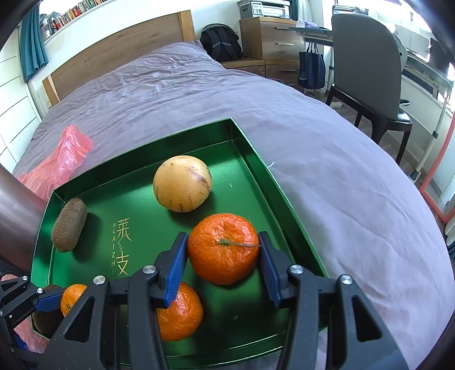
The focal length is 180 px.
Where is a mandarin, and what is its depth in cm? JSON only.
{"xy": [220, 262], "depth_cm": 9.5}
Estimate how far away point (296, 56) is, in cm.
113.4
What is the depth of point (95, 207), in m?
0.180
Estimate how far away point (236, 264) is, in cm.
9.6
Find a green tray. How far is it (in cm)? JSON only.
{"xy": [242, 325], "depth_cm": 9.2}
